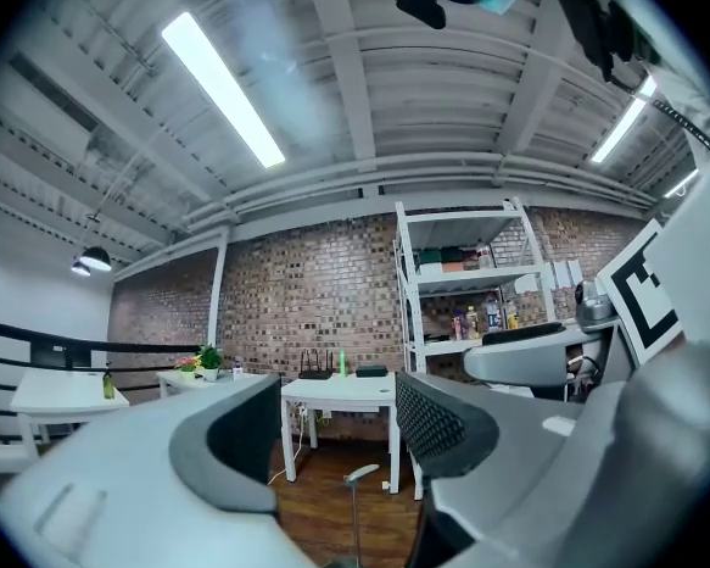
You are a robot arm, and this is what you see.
**Question:** What's the z-distance of the spot at pixel (357, 345) from the camera? Use a full sentence.
**Answer:** The distance from the camera to the spot at pixel (357, 345) is 1.62 m.

**Question:** What's the z-distance of the spot at pixel (453, 312) from the camera? Use a full sentence.
**Answer:** The distance from the camera to the spot at pixel (453, 312) is 1.55 m.

**Question:** What's the z-distance of the spot at pixel (268, 138) from the camera? Use a full sentence.
**Answer:** The distance from the camera to the spot at pixel (268, 138) is 0.96 m.

**Question:** What's the z-distance of the spot at pixel (229, 198) from the camera? Use a full sentence.
**Answer:** The distance from the camera to the spot at pixel (229, 198) is 1.59 m.

**Question:** What's the z-distance of the spot at pixel (498, 244) from the camera? Use a full sentence.
**Answer:** The distance from the camera to the spot at pixel (498, 244) is 1.60 m.

**Question:** What's the z-distance of the spot at pixel (229, 248) from the camera? Use a full sentence.
**Answer:** The distance from the camera to the spot at pixel (229, 248) is 2.11 m.

**Question:** How far away does the spot at pixel (207, 289) sit from the point where this was shot? Use a full sentence.
**Answer:** The scene depth at the spot at pixel (207, 289) is 2.02 m.

